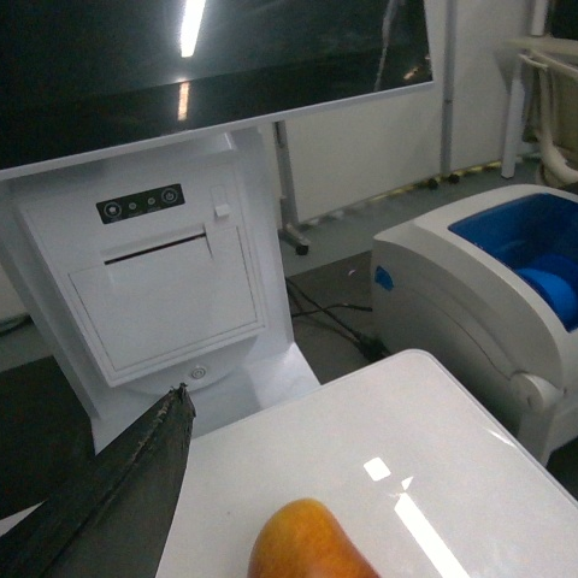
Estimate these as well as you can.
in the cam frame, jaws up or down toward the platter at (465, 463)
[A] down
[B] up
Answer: A
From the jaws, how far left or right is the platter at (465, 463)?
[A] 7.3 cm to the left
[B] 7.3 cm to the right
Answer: B
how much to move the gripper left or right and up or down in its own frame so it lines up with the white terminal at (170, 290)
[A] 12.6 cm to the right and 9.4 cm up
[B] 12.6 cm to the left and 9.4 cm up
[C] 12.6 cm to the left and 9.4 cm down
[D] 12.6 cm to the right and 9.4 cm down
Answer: C
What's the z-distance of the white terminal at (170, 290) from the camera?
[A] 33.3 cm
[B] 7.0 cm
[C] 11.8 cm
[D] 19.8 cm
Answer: A
